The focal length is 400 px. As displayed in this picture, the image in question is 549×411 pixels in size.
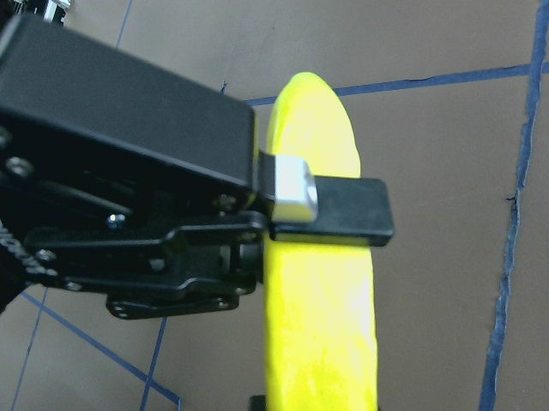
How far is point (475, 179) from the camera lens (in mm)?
334

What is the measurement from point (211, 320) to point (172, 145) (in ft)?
1.402

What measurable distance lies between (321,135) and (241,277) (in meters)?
0.061

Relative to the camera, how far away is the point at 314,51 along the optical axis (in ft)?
1.603

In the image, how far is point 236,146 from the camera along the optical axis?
0.106 metres

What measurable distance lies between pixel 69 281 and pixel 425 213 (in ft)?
0.973

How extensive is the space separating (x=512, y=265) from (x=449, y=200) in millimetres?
72

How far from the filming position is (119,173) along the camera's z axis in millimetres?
100

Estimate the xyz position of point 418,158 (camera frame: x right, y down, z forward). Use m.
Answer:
(0.133, -0.042, 0.370)

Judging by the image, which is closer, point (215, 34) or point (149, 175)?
point (149, 175)

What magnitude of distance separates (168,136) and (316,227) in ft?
0.176

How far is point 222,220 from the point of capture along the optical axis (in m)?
0.117

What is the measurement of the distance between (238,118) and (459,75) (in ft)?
1.070

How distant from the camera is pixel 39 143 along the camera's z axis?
0.088m

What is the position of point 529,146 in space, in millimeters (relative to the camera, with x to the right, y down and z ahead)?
(201, -45, 314)

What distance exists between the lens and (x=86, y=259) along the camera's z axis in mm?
130

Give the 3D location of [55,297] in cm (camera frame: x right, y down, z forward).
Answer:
(-42.6, 18.1, 76.6)

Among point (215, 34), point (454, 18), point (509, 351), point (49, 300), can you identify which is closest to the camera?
point (509, 351)

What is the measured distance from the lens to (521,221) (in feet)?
1.001

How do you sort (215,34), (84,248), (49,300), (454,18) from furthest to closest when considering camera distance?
1. (49,300)
2. (215,34)
3. (454,18)
4. (84,248)

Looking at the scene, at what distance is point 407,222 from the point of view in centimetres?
36.2

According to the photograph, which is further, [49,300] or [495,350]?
[49,300]
